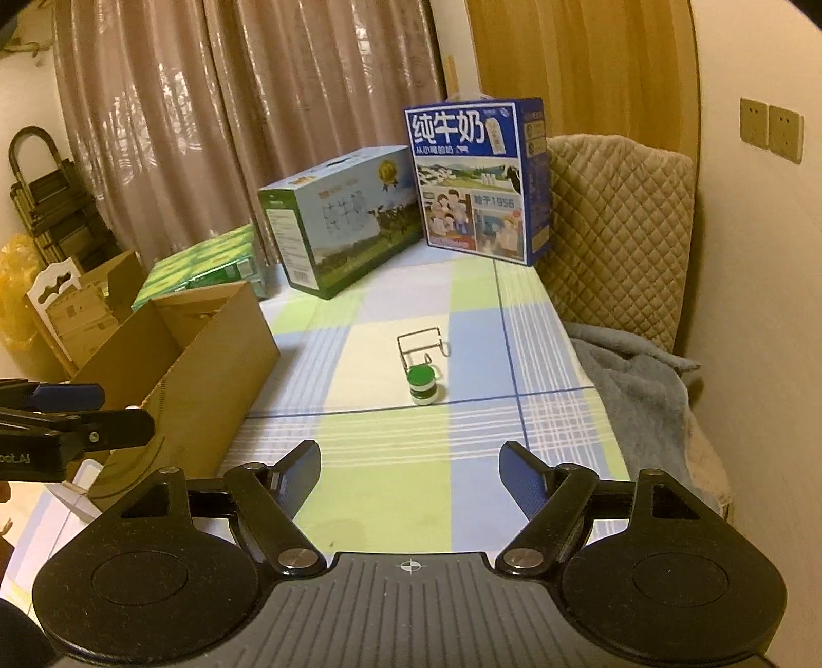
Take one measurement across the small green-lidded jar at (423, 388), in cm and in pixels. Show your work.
Real size ≈ 4.6 cm
Edge pixels: (417, 364), (427, 404)
Size in the image = √((427 - 417)² + (404 - 364)²) = 41 px
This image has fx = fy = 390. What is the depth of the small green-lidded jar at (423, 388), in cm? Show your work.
Distance from the camera = focal length · real size / size in the image = 390 · 4.6 / 41 = 43.8 cm
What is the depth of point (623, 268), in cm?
70.4
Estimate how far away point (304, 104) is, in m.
1.275
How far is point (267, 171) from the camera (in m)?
1.386
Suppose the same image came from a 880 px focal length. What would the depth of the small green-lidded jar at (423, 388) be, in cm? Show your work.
Distance from the camera = focal length · real size / size in the image = 880 · 4.6 / 41 = 98.7 cm
